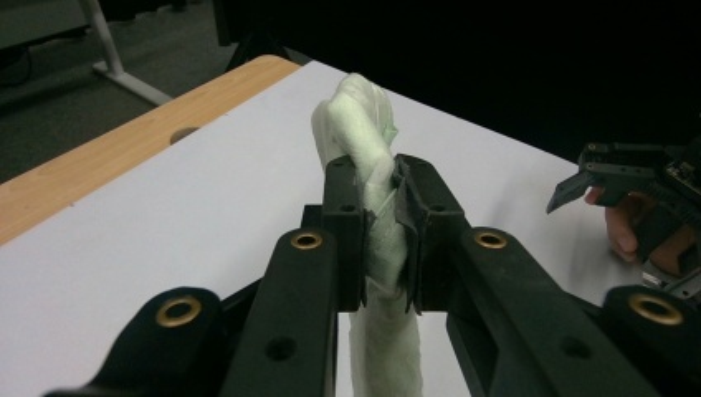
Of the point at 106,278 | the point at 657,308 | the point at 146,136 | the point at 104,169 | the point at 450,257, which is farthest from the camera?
the point at 146,136

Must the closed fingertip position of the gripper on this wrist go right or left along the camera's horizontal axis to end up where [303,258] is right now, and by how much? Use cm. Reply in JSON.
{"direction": "left", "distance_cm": 1.9}

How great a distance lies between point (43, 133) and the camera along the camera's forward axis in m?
1.372

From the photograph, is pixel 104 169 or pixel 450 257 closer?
pixel 450 257

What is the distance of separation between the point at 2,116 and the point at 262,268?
1.737 meters

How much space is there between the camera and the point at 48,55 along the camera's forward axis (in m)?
1.745

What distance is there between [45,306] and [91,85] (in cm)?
175.8

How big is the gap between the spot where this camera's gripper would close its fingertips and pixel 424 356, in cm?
21.4

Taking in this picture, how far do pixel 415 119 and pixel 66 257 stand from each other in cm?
41.8

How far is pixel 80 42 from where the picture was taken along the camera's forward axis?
186.9cm

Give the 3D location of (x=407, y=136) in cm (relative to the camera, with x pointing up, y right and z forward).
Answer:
(8.2, 7.5, 47.4)

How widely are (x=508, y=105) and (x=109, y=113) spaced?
154.5cm

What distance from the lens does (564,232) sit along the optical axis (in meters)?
0.388

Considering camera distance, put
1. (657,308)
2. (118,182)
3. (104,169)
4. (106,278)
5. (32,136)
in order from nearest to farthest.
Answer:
(657,308) < (106,278) < (118,182) < (104,169) < (32,136)

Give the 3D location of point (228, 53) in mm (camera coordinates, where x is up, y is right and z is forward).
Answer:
(784, -658, 1931)

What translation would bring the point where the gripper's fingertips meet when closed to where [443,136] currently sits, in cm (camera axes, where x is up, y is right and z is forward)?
(8.6, 11.5, 37.0)

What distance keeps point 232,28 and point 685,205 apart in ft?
5.095

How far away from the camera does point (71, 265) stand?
29.7 centimetres

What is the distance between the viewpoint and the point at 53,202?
35.9 centimetres

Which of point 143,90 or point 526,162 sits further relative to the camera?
point 143,90

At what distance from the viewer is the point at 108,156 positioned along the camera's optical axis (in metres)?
0.413

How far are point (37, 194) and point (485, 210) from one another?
0.471 metres

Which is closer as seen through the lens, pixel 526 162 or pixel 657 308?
pixel 657 308

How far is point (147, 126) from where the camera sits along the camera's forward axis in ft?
1.496

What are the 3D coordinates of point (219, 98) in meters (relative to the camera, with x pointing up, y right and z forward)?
(0.145, -0.191, 0.518)

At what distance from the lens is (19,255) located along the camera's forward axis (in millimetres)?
298

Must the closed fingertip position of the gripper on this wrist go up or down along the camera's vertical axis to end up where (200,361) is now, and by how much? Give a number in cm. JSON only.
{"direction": "down", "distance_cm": 2.3}
